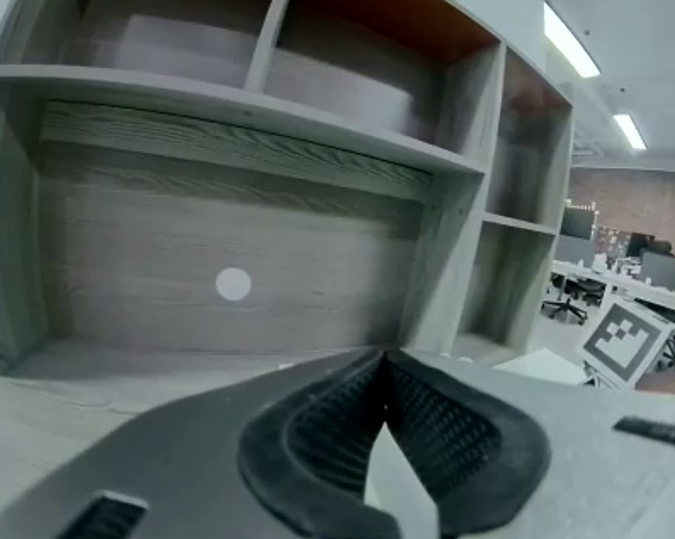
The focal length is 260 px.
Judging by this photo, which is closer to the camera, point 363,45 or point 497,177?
point 363,45

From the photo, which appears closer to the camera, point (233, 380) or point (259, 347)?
point (233, 380)

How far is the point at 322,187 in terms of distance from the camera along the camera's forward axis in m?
0.365

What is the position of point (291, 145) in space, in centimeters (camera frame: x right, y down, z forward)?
(-6.6, -16.5, 32.1)

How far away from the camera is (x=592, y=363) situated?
175 millimetres

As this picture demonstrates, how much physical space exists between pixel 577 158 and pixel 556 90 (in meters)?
5.665

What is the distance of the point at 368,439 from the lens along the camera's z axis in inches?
3.99

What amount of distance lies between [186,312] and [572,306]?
3.760m

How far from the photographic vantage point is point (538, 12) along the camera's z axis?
1.172 ft

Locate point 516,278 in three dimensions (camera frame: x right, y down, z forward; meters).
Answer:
(0.395, 0.031, 0.491)

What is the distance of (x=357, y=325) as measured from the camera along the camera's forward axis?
465 millimetres

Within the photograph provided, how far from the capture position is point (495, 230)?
1.658 ft

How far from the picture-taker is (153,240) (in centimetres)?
32.3

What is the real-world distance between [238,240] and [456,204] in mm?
326

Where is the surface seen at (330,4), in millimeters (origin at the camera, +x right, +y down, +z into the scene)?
(-27, -374, 252)

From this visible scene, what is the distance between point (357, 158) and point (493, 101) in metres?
0.222

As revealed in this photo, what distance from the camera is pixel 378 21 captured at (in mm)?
273

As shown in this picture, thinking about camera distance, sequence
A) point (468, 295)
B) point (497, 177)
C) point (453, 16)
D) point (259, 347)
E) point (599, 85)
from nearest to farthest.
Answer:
point (453, 16)
point (259, 347)
point (497, 177)
point (468, 295)
point (599, 85)

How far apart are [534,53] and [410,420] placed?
83.9 cm

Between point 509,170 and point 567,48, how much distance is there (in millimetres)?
1989

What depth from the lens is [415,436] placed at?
0.090 meters

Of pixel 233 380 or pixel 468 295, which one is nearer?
pixel 233 380

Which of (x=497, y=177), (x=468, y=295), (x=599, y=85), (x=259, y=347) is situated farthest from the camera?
(x=599, y=85)
